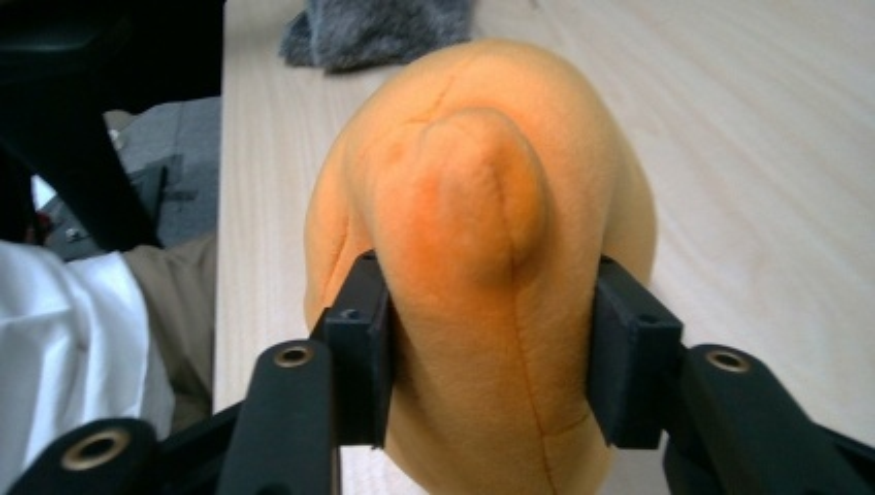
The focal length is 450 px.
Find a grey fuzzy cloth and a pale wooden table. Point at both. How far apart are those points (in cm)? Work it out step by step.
Grey fuzzy cloth: at (376, 31), depth ≈ 32.3 cm
Pale wooden table: at (766, 155), depth ≈ 23.8 cm
Offset across the image ≈ 24.5 cm
Depth offset = 32.3 - 23.8 = 8.5 cm
Straight-line distance = √(offset across the image² + depth offset²) = √(24.5² + 8.5²) = 25.9 cm
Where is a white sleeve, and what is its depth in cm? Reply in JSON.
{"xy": [73, 351], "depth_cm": 27.8}
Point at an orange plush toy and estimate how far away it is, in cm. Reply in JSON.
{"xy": [479, 256], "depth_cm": 7.0}
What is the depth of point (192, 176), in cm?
136.6
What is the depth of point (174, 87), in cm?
126.3
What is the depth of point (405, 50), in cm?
33.2
